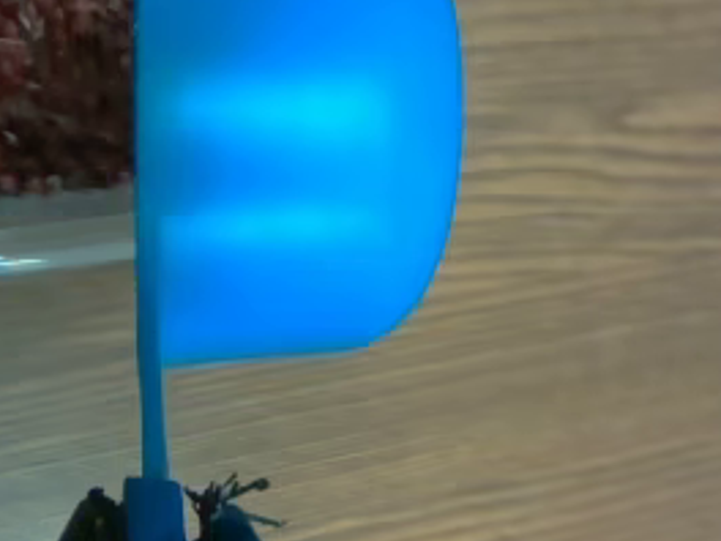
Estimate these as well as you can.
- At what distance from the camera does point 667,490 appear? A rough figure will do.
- ~47 centimetres
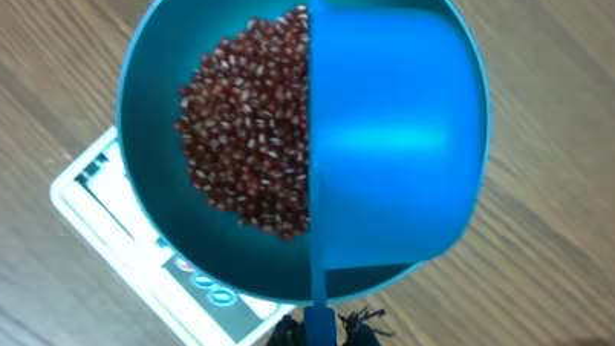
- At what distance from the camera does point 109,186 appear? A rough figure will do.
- ~30 centimetres
